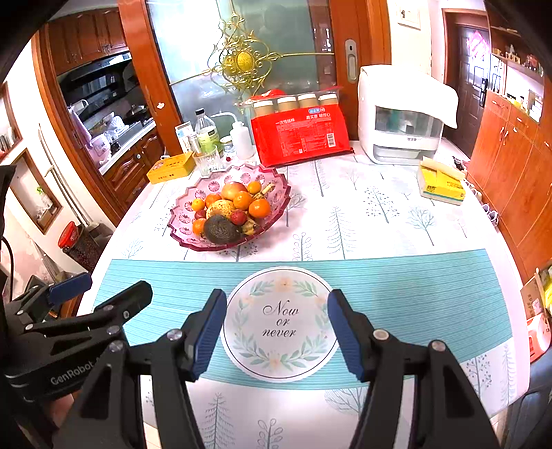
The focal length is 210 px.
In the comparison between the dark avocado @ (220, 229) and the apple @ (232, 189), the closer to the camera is the dark avocado.
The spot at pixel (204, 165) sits 24 inches from the camera.
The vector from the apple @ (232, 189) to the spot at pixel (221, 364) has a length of 14 inches.
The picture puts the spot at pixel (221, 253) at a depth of 17 inches.
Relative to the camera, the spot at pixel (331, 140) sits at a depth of 22 inches.
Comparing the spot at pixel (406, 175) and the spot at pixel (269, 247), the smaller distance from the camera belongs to the spot at pixel (269, 247).
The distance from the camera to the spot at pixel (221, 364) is 11 inches.
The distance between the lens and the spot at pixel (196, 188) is 20 inches.
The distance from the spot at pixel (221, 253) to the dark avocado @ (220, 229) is 3 inches.
